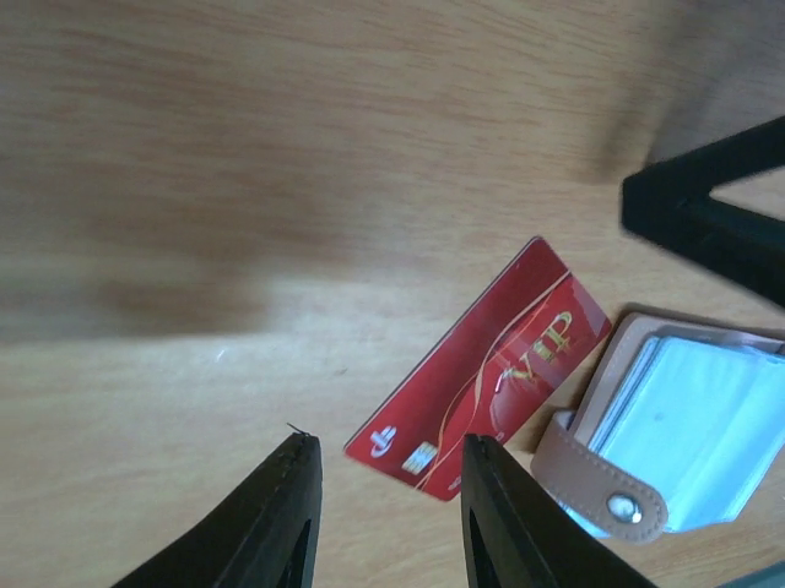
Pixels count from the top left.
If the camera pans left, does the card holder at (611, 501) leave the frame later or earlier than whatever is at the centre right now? Earlier.
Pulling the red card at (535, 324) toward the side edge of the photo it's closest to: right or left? Right.
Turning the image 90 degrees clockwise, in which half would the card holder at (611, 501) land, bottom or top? Bottom.
